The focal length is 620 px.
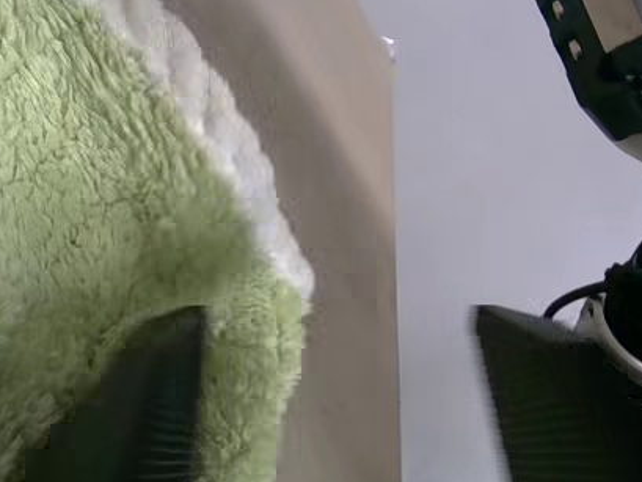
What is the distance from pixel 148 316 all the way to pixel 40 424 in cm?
2.6

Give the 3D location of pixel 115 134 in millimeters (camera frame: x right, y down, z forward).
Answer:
(-35, -18, 105)

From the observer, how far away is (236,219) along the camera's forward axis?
0.396 feet

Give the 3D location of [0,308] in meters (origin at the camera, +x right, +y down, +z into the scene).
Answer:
(-0.044, 0.009, 0.083)

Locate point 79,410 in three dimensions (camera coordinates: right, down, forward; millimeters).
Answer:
(-26, 19, 65)

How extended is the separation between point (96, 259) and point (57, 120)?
2.3 centimetres

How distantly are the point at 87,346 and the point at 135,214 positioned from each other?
2.5 centimetres

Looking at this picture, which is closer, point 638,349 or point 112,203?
point 112,203

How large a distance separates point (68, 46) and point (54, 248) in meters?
0.03

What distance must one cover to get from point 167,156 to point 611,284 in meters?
0.26

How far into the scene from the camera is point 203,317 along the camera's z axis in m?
0.09

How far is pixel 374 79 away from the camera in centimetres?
52.5

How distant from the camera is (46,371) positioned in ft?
0.28

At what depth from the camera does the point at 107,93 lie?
0.342 feet

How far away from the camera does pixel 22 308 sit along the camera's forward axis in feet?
0.28

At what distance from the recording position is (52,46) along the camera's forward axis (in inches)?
3.90

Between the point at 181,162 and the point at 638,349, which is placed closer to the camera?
the point at 181,162

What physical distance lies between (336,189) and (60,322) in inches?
9.76

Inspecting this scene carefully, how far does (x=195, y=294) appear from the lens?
0.11 metres

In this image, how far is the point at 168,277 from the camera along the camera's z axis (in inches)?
4.32
